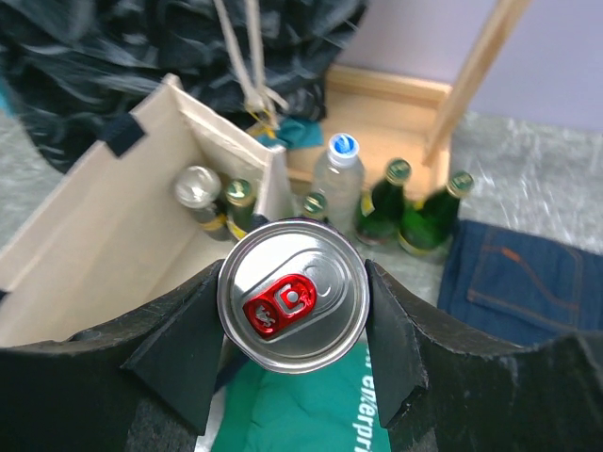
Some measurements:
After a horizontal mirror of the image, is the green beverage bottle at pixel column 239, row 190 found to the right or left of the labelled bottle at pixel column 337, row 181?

Right

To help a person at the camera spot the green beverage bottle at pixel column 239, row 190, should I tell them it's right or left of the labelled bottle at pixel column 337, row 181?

Left

